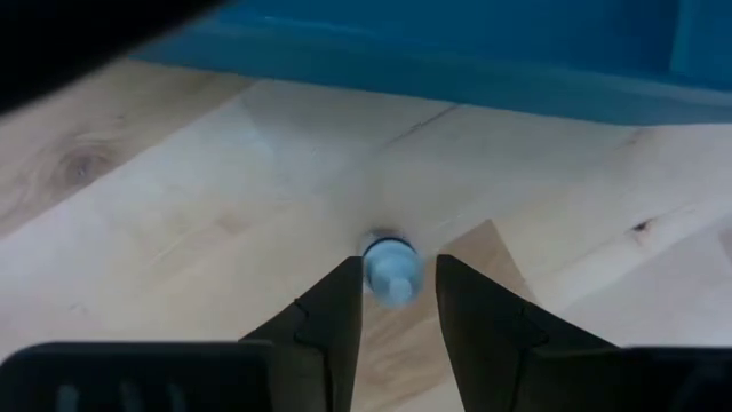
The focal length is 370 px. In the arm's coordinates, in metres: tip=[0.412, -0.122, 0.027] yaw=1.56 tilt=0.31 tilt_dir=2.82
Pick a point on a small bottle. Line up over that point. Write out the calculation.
Small bottle: at (392, 272)
Where the gripper would land: (403, 274)
Error right in the image ≈ -0.004 m
Error up in the image ≈ 0.002 m
Image right, in the arm's axes = (cos(yaw), sin(yaw)) = (cos(1.56), sin(1.56)) = (0.011, 1.000)
Image up, in the arm's axes = (-sin(yaw), cos(yaw)) = (-1.000, 0.011)
Move = error right × image right + error up × image up = -0.004 × (0.011, 1.000) + 0.002 × (-1.000, 0.011) = (-0.002, -0.004) m
Goal = tip + move = (0.412, -0.122) + (-0.002, -0.004) = (0.410, -0.126) m
Distance to move = √((-0.002)² + (-0.004)²) = 0.004 m
Lined up already (within 0.02 m)? 0.004 < 0.02, so yes
